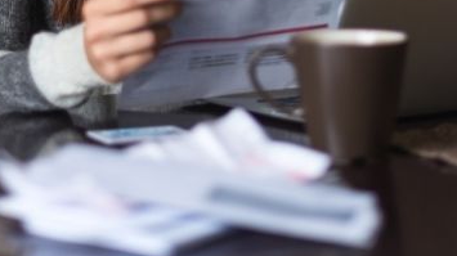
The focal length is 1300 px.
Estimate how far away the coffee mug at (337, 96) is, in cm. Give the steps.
Endpoints: (246, 70), (404, 70)
True size ≈ 11.5 cm
Apparent size = 404 - 246 = 158 px
Depth = focal length · true size / apparent size = 1300 · 11.5 / 158 = 94.6 cm
